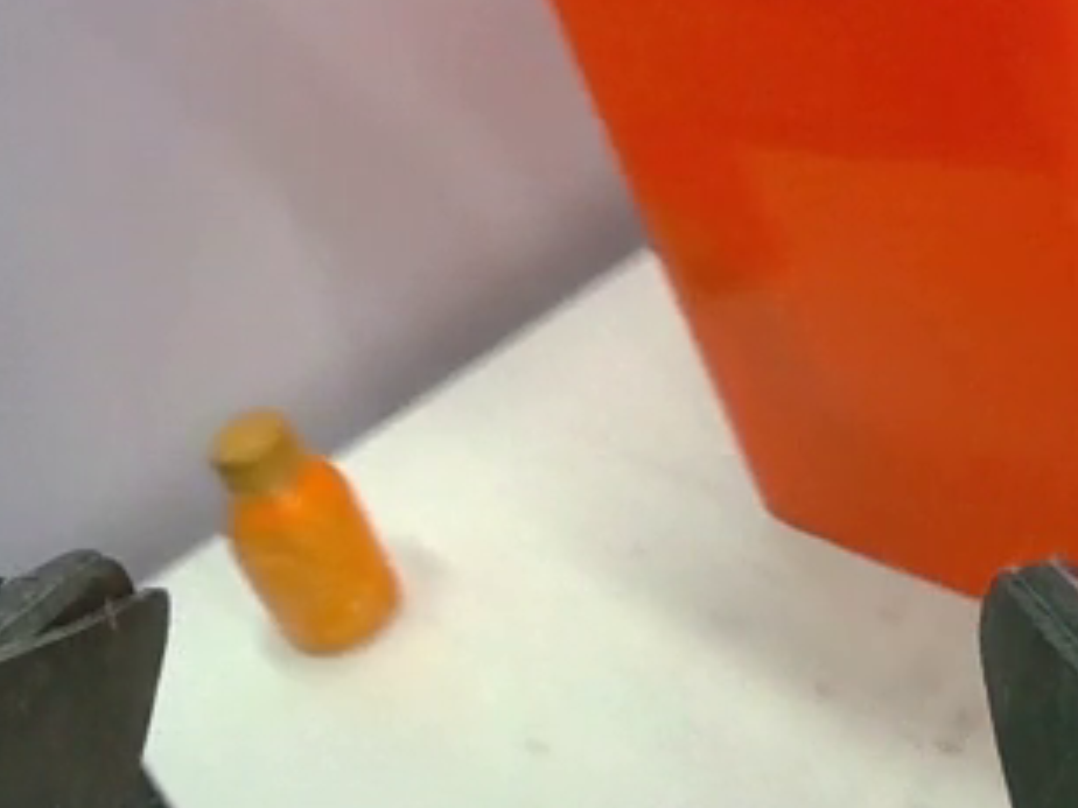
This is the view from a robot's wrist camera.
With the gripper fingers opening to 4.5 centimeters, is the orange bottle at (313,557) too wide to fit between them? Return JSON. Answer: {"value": true}
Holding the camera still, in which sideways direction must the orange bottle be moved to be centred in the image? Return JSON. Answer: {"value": "right"}
